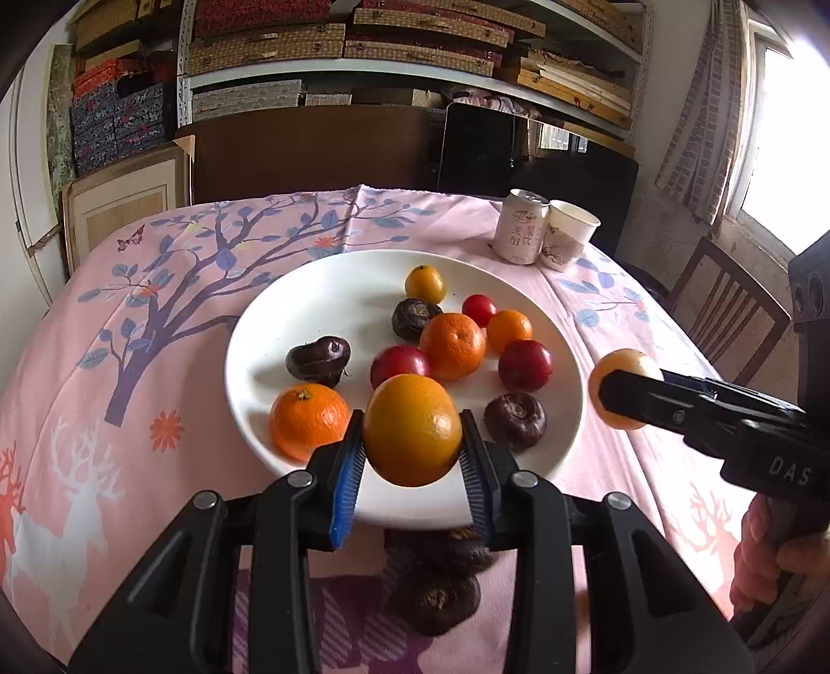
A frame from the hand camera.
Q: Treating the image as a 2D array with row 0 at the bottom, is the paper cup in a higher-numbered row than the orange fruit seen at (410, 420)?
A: yes
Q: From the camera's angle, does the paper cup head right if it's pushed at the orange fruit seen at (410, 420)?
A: no
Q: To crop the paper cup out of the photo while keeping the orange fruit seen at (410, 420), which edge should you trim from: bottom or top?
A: top
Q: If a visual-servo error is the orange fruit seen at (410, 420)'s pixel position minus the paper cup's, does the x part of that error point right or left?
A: left
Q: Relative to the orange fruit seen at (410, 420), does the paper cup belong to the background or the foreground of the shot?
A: the background
